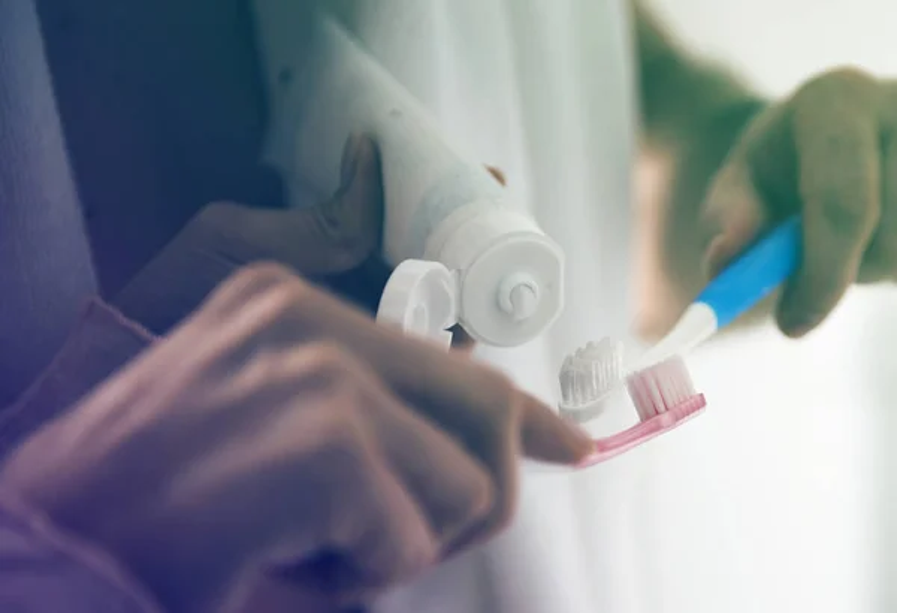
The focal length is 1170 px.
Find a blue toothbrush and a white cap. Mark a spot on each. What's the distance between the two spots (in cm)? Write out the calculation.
Blue toothbrush: at (734, 290), depth ≈ 37.3 cm
White cap: at (480, 280), depth ≈ 33.4 cm
Difference in the image plane ≈ 8.2 cm
Depth difference = 37.3 − 33.4 = 3.9 cm
Total distance = √(difference in the image plane² + depth difference²) = √(8.2² + 3.9²) = 9.1 cm
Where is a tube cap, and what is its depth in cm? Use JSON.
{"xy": [420, 301], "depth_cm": 32.7}
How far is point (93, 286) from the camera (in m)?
0.335
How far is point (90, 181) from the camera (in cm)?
33.6
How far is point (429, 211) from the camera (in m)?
0.348
